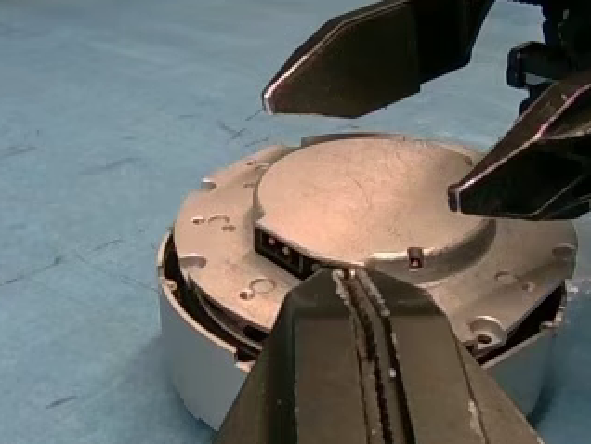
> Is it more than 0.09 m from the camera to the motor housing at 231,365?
Yes.
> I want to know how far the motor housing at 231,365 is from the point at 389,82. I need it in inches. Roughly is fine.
4 in.
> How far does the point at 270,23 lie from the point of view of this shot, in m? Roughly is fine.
0.52 m.
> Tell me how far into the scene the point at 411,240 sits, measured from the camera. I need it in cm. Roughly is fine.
16 cm.
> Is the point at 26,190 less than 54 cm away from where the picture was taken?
Yes.
